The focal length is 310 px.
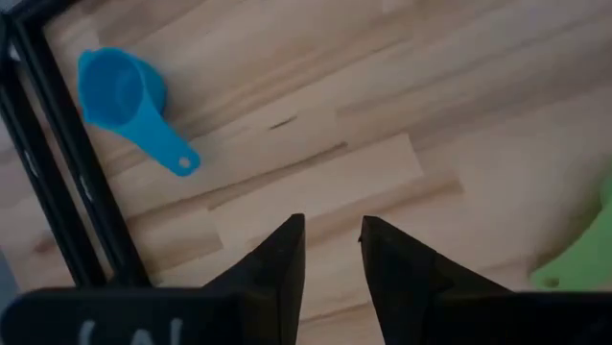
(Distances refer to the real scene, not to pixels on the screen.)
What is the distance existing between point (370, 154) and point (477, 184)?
9.1 cm

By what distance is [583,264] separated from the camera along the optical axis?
228 mm

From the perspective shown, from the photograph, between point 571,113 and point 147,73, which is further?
point 147,73

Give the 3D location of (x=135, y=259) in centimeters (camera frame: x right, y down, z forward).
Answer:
(-18.6, 9.5, 33.6)

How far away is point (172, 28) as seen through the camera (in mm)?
299

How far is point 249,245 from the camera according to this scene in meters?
0.308

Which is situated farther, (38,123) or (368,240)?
(38,123)

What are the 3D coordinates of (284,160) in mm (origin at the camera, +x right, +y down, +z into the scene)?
(-20, -12, 290)

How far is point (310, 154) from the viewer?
284 millimetres

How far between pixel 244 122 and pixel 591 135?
28.3cm

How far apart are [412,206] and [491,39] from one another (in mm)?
146

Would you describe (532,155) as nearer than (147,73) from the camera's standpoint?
Yes

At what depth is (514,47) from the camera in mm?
238

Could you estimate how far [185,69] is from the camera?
30.1cm

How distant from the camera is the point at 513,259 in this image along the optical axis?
25.6 cm

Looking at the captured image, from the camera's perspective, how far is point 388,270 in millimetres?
78

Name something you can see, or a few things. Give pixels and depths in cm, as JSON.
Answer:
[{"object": "light blue cup", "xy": [120, 90], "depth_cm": 31.0}]

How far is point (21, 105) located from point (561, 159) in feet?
1.705
